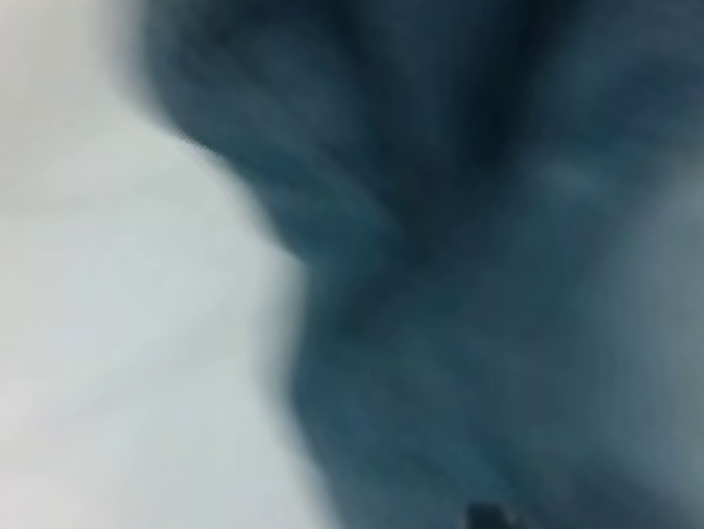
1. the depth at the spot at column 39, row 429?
Estimated at 32.9 centimetres.
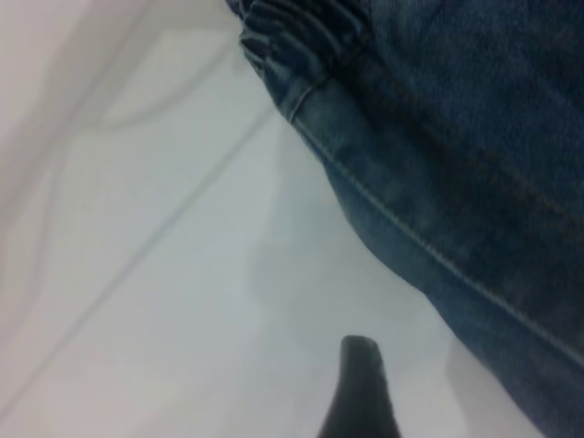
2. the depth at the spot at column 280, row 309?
Estimated at 24.1 centimetres.
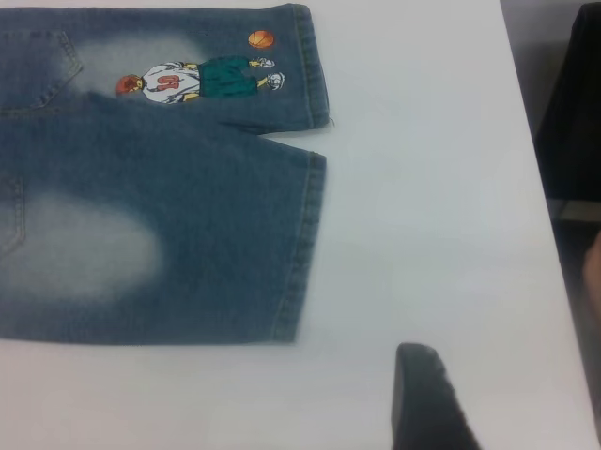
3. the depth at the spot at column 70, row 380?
Estimated at 42.0 centimetres.
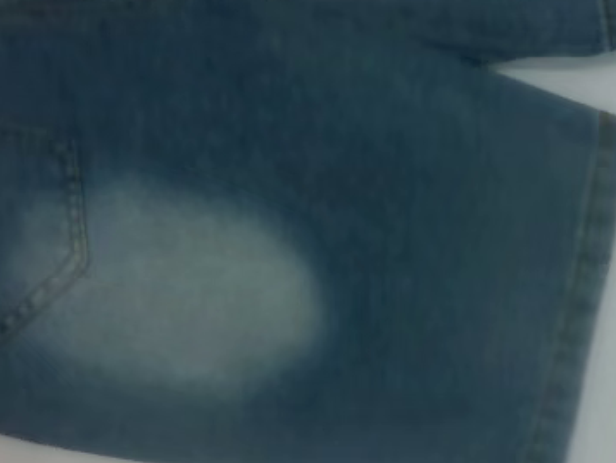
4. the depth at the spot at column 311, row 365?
Estimated at 48.0 centimetres.
